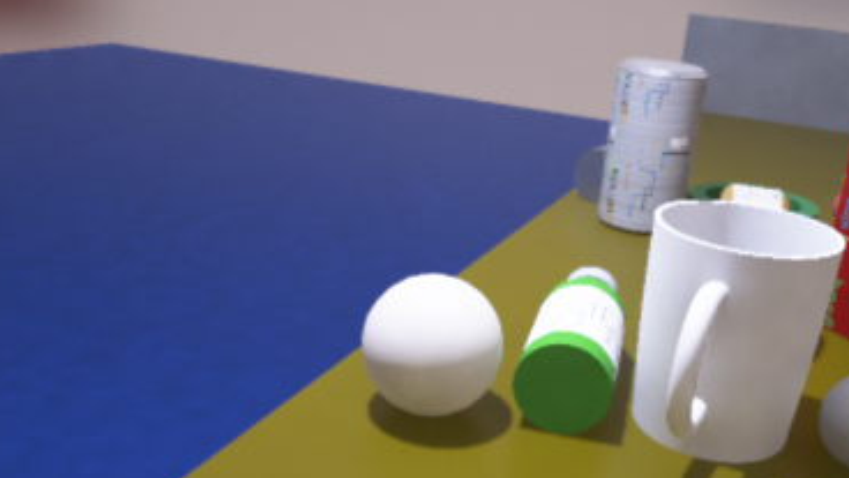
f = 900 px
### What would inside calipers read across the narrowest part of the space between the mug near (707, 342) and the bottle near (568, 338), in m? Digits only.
0.008

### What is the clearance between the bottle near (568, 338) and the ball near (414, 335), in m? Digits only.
0.007

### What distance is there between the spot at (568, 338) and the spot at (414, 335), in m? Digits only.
0.067

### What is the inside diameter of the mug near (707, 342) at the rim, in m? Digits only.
0.075

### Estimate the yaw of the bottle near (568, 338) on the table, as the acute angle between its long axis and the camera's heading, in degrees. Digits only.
15

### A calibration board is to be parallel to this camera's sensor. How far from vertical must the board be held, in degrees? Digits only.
18

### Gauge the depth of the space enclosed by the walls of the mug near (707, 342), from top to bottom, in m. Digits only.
0.092

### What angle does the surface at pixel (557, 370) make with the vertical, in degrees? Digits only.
0

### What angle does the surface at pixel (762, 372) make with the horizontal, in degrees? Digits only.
87

